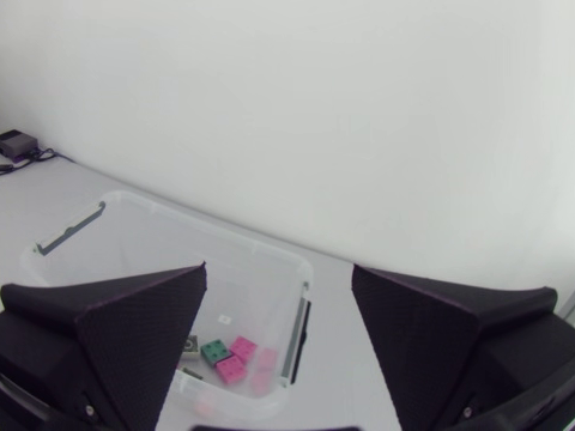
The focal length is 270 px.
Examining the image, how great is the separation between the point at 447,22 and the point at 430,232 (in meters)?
0.465

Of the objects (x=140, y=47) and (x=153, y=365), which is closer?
(x=153, y=365)

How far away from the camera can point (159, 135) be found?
58.2cm

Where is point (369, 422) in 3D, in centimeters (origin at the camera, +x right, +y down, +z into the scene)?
(11.8, 29.8, 29.5)

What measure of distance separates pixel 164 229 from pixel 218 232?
0.251ft

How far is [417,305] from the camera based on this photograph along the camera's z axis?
0.065m

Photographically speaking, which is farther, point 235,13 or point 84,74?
point 84,74

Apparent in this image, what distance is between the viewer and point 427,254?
0.600m

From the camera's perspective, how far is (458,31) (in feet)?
1.192

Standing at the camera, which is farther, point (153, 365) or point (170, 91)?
point (170, 91)

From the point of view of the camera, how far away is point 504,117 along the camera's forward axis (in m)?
0.417

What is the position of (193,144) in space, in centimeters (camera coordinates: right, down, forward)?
(-21.3, -16.0, 57.8)

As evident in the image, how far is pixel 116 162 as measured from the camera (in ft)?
2.099

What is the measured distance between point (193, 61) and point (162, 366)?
0.585 meters

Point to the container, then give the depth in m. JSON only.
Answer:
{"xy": [72, 228], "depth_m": 0.247}

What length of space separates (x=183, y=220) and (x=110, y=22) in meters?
0.613

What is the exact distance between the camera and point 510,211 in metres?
0.505

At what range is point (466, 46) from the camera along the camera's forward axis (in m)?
0.373
